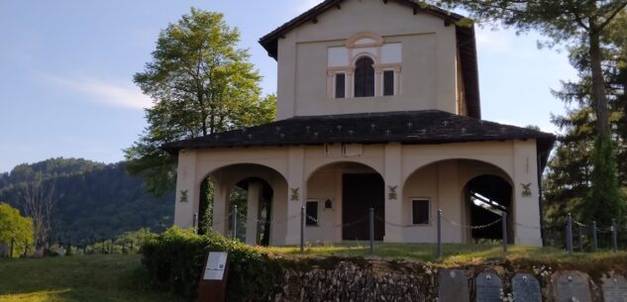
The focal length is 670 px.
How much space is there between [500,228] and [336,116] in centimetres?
1098

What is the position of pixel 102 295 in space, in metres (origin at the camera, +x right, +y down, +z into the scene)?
(-4.59, 3.14, 14.49)

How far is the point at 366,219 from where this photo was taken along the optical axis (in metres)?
24.1

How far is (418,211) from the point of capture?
23875 millimetres

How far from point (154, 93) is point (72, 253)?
1163 centimetres

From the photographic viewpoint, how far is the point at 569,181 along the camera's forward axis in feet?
122

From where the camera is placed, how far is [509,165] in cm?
2133

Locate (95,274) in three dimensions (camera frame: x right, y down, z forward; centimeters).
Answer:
(-541, 307, 1653)

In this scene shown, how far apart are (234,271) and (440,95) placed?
12.3 metres

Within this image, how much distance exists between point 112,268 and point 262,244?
12.2m

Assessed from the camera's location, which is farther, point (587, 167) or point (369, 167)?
point (587, 167)

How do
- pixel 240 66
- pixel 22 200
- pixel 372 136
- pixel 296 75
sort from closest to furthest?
pixel 372 136, pixel 296 75, pixel 240 66, pixel 22 200

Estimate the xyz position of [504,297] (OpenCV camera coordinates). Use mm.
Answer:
(4103, 3146, 14305)

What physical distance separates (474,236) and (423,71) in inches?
392

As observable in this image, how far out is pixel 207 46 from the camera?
33.2m

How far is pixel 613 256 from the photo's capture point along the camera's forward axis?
15.0 meters

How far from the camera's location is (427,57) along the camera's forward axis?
2498 cm

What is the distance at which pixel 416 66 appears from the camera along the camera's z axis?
25.1 meters

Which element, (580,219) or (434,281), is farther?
(580,219)

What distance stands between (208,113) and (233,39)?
424 cm

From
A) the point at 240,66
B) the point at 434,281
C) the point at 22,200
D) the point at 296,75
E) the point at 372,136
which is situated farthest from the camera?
the point at 22,200

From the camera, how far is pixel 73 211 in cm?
7638

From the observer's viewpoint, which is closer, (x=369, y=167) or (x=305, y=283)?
(x=305, y=283)
